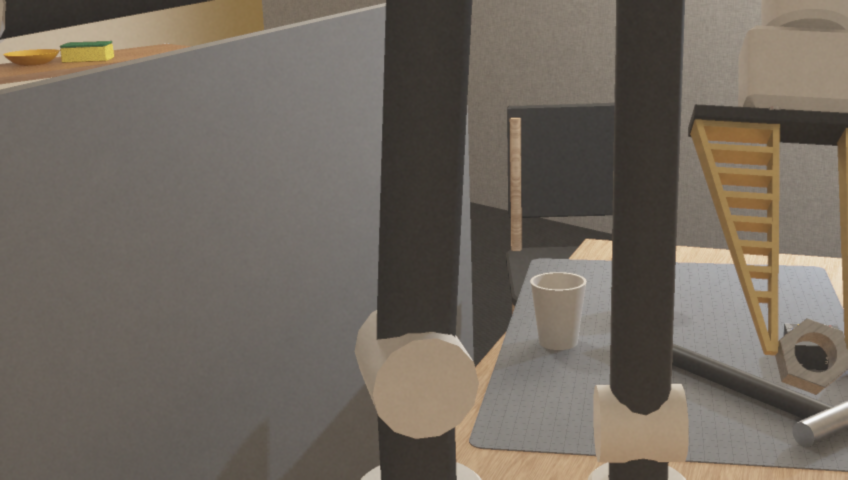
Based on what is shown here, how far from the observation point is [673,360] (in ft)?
4.349

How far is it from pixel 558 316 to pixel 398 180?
1.741ft

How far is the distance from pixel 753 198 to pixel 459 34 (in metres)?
0.442

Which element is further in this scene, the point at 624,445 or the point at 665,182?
the point at 624,445

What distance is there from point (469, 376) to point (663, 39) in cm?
32.0

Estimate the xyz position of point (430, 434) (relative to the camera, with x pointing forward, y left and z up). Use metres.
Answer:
(0.949, -0.006, -0.167)

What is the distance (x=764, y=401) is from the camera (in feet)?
4.013

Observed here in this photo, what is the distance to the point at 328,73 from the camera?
139.5 centimetres

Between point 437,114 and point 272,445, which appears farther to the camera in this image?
point 272,445

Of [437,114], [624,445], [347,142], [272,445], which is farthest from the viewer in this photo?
[347,142]

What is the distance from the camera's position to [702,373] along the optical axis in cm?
129.1

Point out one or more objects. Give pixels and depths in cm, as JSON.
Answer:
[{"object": "hammer", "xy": [771, 394], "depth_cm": 121.2}, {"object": "nut", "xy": [820, 337], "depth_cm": 45.8}]

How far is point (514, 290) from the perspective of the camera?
8.773ft

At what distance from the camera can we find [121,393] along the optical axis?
104.5 cm

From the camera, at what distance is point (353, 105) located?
147.0 centimetres

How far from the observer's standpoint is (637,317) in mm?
939

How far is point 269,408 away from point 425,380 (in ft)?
1.424

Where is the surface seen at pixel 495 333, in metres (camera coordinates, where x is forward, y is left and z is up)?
(3.650, -0.236, -0.309)
